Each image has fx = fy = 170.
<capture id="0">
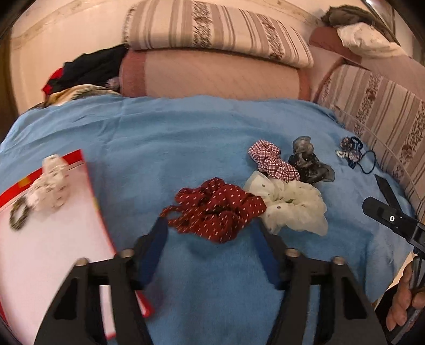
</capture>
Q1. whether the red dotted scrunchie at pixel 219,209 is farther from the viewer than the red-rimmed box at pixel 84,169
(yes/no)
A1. no

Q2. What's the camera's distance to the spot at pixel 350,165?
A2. 13.2 inches

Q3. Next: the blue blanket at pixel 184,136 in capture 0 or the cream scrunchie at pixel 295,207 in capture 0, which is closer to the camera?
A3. the cream scrunchie

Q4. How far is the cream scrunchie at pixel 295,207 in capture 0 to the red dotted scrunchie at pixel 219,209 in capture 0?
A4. 3.3 inches

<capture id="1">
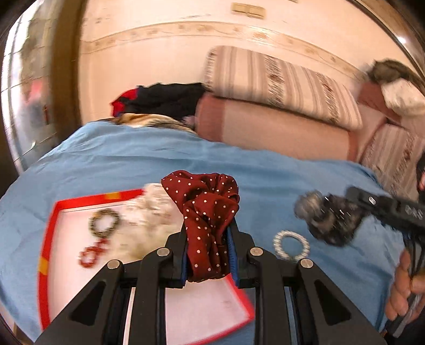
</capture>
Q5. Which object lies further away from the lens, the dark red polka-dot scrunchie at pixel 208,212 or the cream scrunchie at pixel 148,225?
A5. the cream scrunchie

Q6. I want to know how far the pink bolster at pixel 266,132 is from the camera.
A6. 24.0 inches

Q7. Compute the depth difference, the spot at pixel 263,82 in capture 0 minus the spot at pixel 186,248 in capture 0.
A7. 15.5 inches

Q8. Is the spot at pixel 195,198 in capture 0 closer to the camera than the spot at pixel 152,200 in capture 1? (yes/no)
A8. yes

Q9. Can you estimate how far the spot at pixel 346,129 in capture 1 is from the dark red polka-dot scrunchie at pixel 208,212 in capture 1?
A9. 34.0 inches

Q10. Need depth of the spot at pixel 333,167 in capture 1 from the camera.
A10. 22.0 inches

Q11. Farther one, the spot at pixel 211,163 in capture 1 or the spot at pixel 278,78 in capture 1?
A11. the spot at pixel 278,78 in capture 1

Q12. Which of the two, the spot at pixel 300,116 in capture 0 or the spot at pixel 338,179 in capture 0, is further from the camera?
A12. the spot at pixel 300,116 in capture 0

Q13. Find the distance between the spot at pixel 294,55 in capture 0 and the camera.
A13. 18.5 inches

